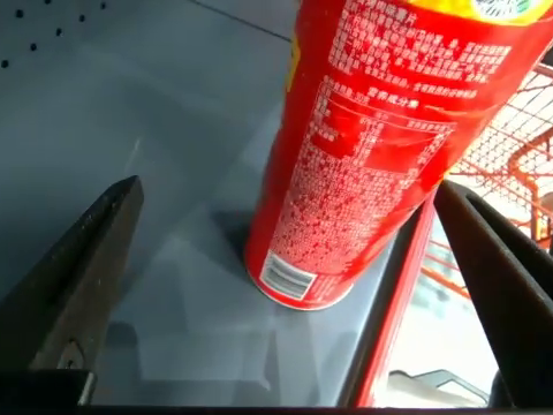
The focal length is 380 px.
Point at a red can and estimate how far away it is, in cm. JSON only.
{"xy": [409, 68], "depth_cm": 8.6}
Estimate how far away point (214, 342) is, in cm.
18.5
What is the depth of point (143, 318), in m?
0.185
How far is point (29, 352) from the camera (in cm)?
6.5
